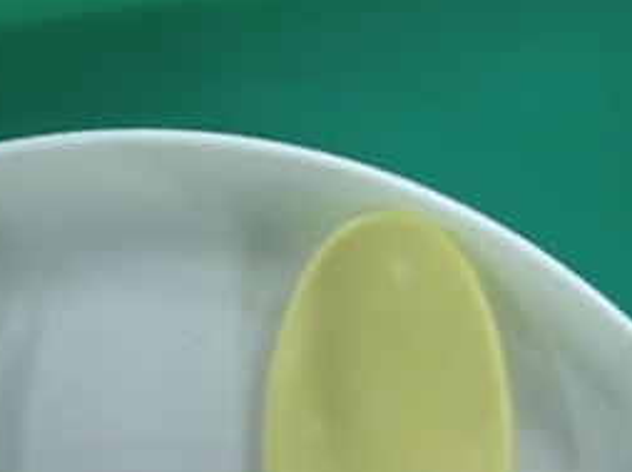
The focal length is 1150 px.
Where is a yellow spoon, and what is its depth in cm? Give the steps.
Location: (389, 426)
Edge pixels: (264, 439), (511, 439)
Span in pixels = 511 - 264 = 247 px
Actual span ~ 3.3 cm
Depth = focal length * actual span / span in pixels = 1150 * 3.3 / 247 = 15.4 cm
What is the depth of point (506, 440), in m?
0.16
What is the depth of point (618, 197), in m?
0.18
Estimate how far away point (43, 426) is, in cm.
16.0
